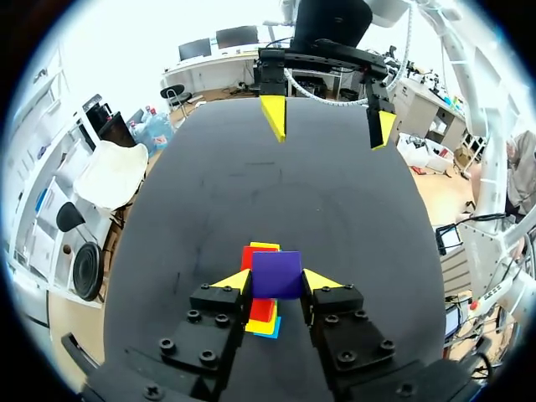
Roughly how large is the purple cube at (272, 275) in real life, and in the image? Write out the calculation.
True size ≈ 3.0 cm
Edge pixels: (252, 275), (301, 275)
Apparent size = 301 - 252 = 49 px
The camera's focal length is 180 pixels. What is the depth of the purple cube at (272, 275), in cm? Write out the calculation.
Depth = focal length × true size / apparent size = 180 × 3.0 / 49 = 11.0 cm
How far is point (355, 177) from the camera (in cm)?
35.0
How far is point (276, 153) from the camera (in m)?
0.391
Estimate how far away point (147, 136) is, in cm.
144.5
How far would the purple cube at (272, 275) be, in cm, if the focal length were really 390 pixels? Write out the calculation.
Depth = focal length × true size / apparent size = 390 × 3.0 / 49 = 23.9 cm
